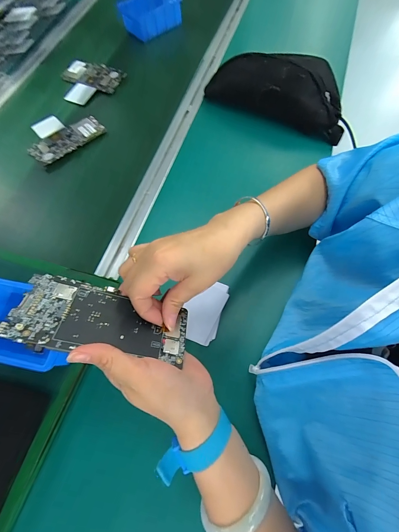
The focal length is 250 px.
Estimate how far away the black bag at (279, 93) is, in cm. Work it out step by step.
Opposite edges: (205, 87), (354, 141)
Actual size ≈ 31.9 cm
Size in pixels = √((354 - 205)² + (141 - 87)²) = 158 px
Distance from the camera = focal length · actual size / size in pixels = 250 · 31.9 / 158 = 50.5 cm
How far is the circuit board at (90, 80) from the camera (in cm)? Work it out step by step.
Opposite edges: (61, 75), (126, 75)
Actual size ≈ 15.6 cm
Size in pixels = 126 - 61 = 65 px
Distance from the camera = focal length · actual size / size in pixels = 250 · 15.6 / 65 = 60.0 cm
